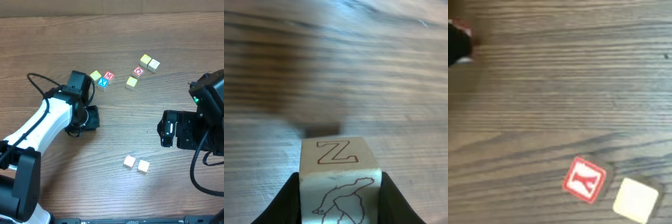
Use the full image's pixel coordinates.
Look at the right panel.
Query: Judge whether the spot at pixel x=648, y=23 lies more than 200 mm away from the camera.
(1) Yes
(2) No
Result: 1
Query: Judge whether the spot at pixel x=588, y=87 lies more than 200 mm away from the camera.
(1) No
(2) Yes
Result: 2
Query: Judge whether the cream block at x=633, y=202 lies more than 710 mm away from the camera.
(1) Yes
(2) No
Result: 2
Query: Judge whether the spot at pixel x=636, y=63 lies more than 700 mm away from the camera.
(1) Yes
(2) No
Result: 2
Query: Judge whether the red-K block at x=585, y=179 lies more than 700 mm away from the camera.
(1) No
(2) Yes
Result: 1
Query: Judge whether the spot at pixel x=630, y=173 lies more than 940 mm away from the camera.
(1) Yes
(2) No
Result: 2
